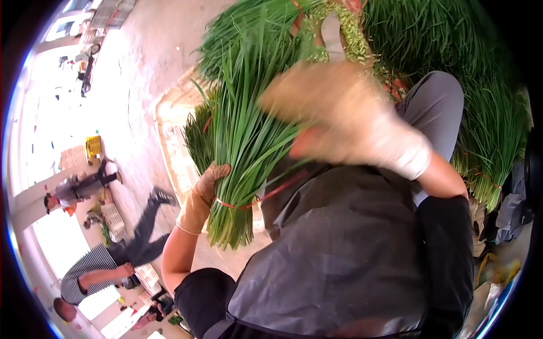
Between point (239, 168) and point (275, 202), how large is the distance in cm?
20.5

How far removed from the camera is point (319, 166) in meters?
0.439

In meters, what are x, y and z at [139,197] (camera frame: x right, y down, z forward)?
(-1.806, 0.345, 1.798)

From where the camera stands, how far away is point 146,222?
1.024 metres

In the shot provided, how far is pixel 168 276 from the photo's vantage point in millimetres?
278

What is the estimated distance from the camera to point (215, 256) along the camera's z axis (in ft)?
4.504

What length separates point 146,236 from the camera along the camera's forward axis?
0.963 meters

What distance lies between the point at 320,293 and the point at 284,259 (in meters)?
0.078

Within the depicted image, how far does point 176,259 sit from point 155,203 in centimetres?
119.9

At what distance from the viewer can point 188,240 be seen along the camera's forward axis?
13.00 inches

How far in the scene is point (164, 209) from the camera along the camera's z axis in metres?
1.420

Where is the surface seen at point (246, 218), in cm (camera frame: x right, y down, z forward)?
(-5.6, 9.7, 35.2)

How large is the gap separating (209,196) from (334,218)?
24.6 cm

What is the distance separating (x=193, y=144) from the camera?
0.840 metres

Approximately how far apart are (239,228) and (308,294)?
20.9cm

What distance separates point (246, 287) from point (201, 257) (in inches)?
57.02

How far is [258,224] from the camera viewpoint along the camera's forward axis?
620 millimetres

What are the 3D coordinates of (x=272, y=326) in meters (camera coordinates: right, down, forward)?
(-0.001, 0.182, 0.144)
